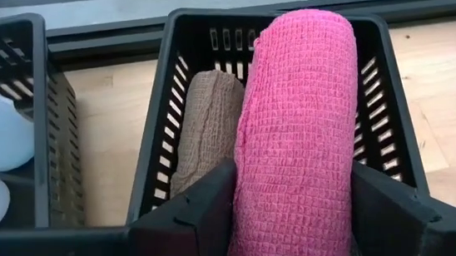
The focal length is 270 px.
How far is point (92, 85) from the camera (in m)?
0.171
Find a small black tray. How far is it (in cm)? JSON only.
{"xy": [160, 125], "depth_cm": 10.8}
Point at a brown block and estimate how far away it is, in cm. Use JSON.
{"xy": [206, 134], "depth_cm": 11.5}
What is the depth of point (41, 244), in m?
0.035
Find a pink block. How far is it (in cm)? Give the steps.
Pixel: (299, 110)
Edge pixels: (237, 136), (353, 141)
Size in pixels = √((353 - 237)² + (141 - 136)²) = 116 px
Real size ≈ 4.1 cm
Depth = focal length · real size / size in pixels = 270 · 4.1 / 116 = 9.5 cm
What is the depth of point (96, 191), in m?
0.141
